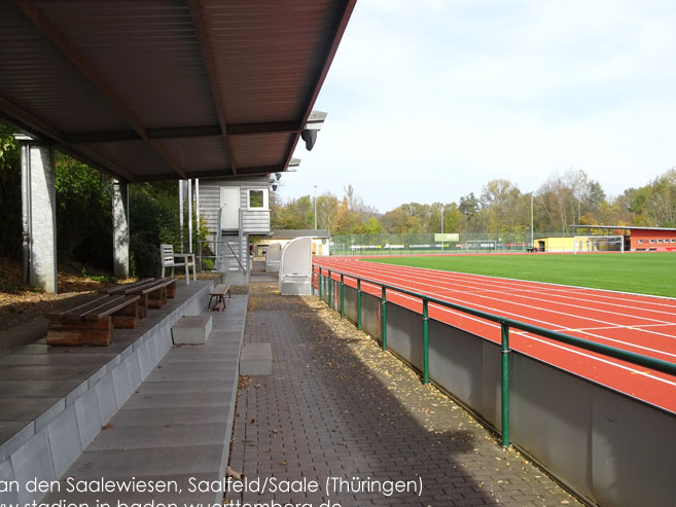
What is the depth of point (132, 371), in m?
6.088
